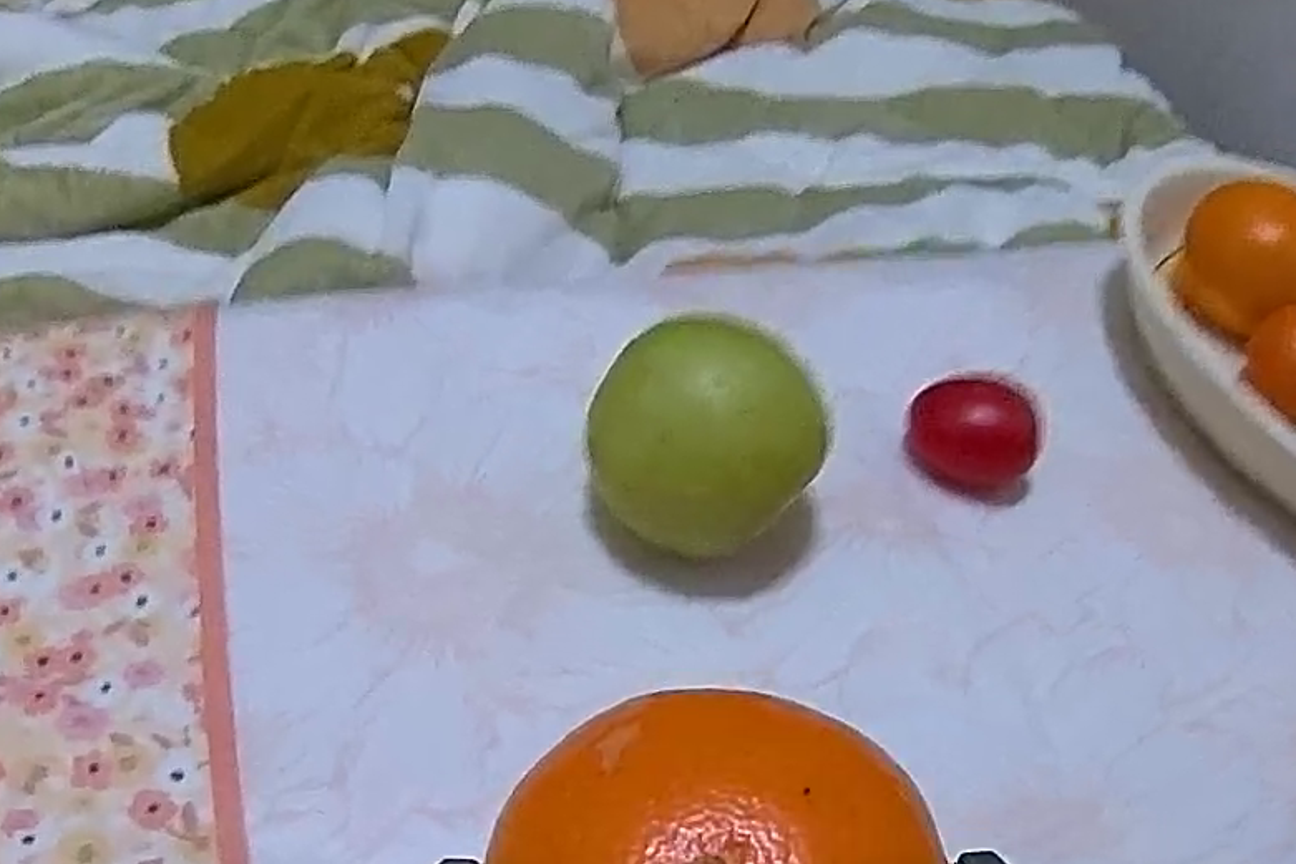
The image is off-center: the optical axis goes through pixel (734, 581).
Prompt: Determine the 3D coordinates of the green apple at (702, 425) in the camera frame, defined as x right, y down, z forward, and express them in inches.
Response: -0.2, -1.5, 10.0

